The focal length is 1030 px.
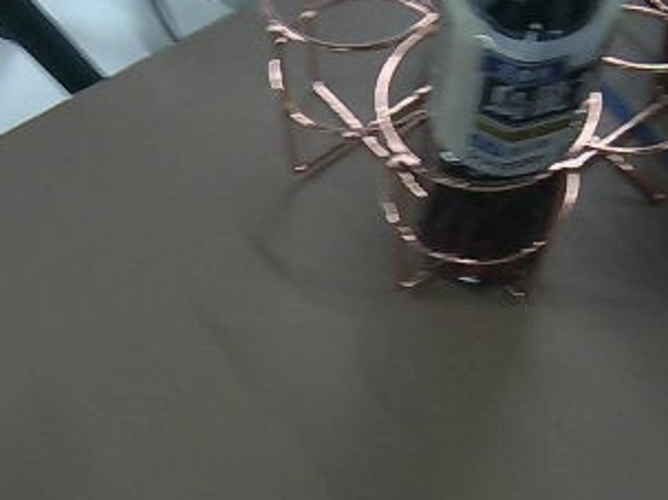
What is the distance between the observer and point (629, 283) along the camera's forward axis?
19.23 inches

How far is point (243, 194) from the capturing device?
0.53 m

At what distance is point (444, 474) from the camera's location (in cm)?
44.8

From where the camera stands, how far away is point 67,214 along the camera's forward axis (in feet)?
1.74

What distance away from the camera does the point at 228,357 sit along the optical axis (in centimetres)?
48.4

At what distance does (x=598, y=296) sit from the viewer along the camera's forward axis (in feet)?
1.60

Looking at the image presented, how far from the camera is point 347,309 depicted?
49.2 centimetres

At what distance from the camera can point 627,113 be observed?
1.756 ft

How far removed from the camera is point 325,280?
50.1 centimetres

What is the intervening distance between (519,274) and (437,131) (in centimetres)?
10.5

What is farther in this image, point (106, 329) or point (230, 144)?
point (230, 144)

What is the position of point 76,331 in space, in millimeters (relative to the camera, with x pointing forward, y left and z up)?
(497, 124, -40)

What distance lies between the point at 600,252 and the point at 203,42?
0.805ft

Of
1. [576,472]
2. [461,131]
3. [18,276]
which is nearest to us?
[461,131]

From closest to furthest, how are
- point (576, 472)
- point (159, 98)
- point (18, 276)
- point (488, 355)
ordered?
point (576, 472)
point (488, 355)
point (18, 276)
point (159, 98)

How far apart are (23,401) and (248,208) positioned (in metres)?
0.14

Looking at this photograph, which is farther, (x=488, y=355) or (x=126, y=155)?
(x=126, y=155)

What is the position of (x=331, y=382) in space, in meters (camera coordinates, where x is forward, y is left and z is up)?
(0.474, 0.001, -0.062)

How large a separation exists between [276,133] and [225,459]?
0.18 metres

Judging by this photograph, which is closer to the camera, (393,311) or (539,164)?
(539,164)

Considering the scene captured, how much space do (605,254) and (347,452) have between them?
6.27 inches

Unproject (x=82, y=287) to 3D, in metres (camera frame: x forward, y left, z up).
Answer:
(0.508, 0.124, -0.019)

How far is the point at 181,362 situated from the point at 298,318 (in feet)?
0.19
